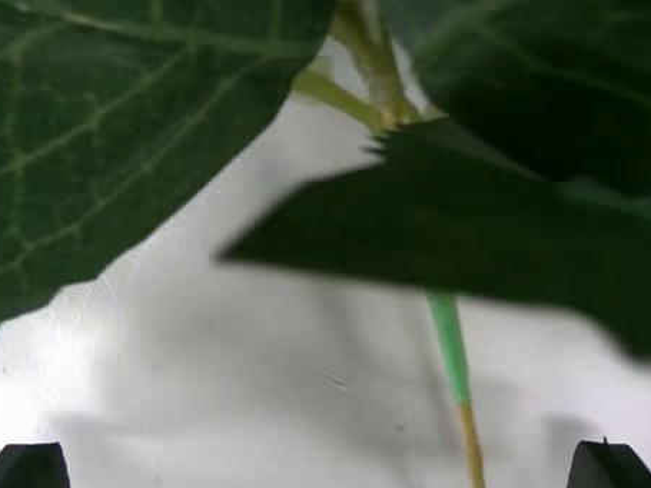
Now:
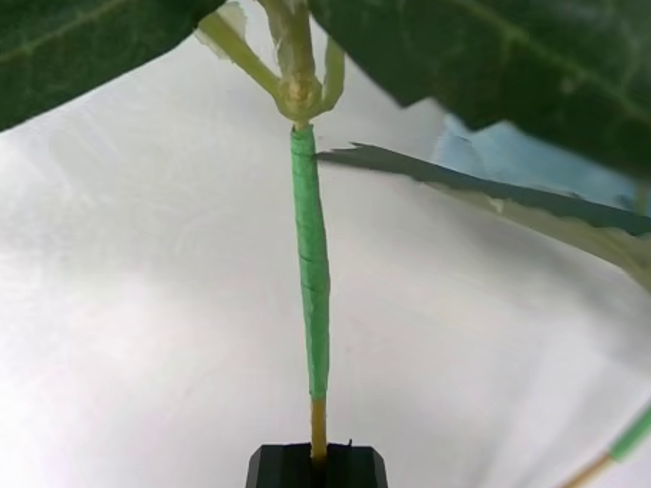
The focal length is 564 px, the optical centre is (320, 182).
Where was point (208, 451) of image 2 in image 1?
out of view
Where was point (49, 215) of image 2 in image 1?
out of view
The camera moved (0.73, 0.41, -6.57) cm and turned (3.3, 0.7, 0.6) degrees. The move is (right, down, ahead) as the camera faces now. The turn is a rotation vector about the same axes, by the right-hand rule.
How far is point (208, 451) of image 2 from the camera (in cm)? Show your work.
Same point in image 1: out of view, so can't triangulate
Depth ≈ 18.9 cm
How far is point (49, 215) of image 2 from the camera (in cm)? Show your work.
Same point in image 1: out of view, so can't triangulate
Depth ≈ 16.5 cm
